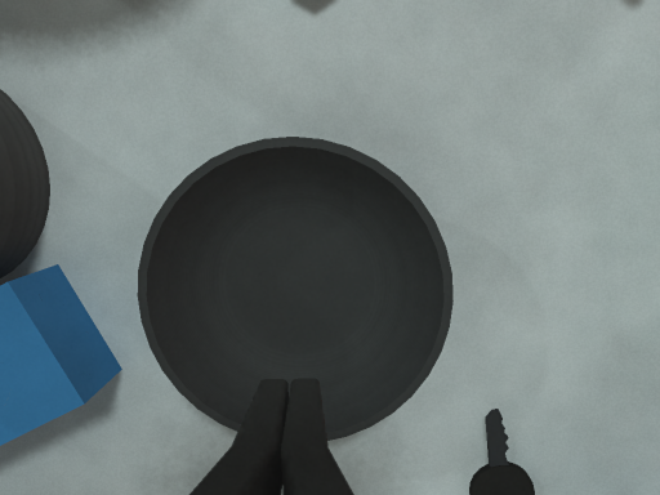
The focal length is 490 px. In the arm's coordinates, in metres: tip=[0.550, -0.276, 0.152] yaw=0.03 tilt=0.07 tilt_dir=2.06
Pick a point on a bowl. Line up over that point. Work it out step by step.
Bowl: pixel (295, 282)
Going straight down, the gripper lands at: (312, 310)
Offset right in the image ≈ -0.006 m
Offset up in the image ≈ 0.011 m
Image right, in the arm's axes = (cos(yaw), sin(yaw)) = (cos(0.03), sin(0.03)) = (1.000, 0.030)
Image up, in the arm's axes = (-sin(yaw), cos(yaw)) = (-0.030, 1.000)
Move = offset right · image right + offset up · image up = -0.006 · (1.000, 0.030) + 0.011 · (-0.030, 1.000) = (-0.006, 0.011) m
Target = tip + move = (0.550, -0.276) + (-0.006, 0.011) = (0.544, -0.265) m
Distance to move = √((-0.006)² + 0.011²) = 0.013 m
Lined up already (within 0.02 m)? 0.013 < 0.02, so yes
